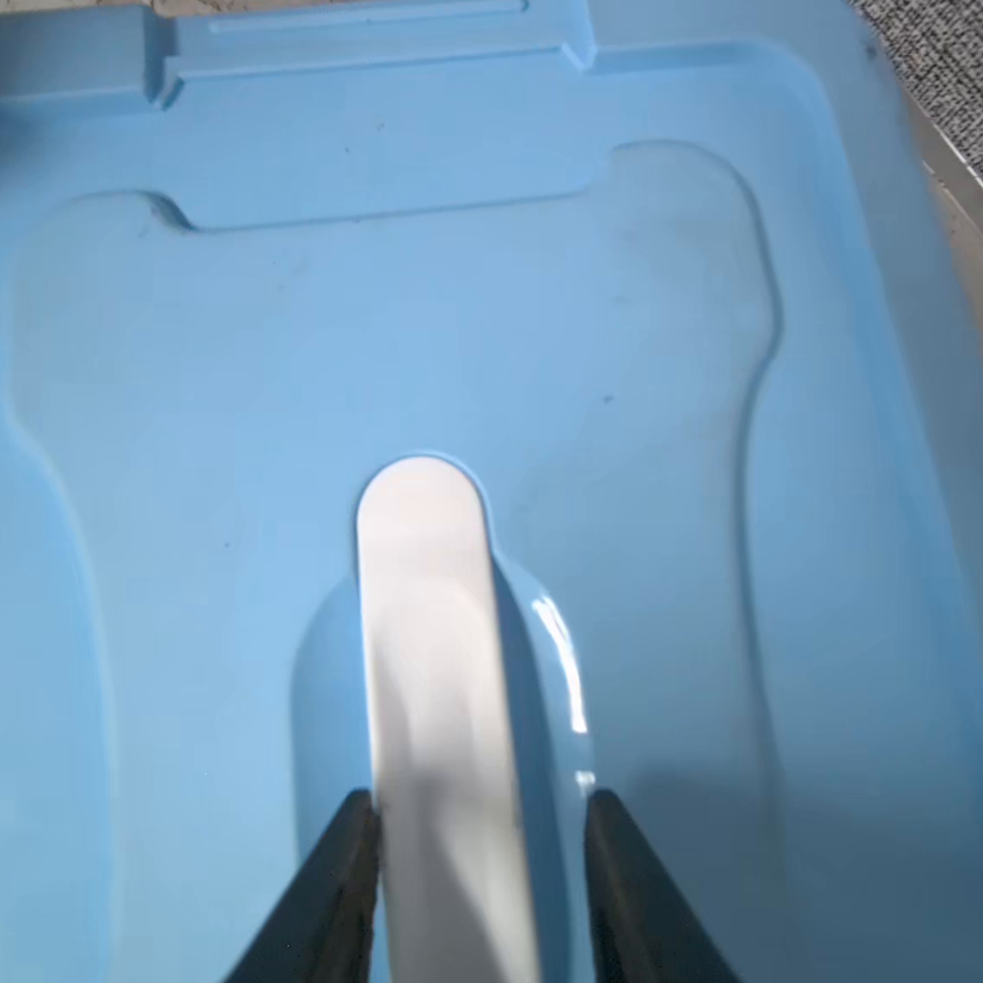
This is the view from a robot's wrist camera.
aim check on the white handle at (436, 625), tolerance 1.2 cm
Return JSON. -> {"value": false}
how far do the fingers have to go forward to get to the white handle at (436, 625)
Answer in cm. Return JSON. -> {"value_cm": 2}
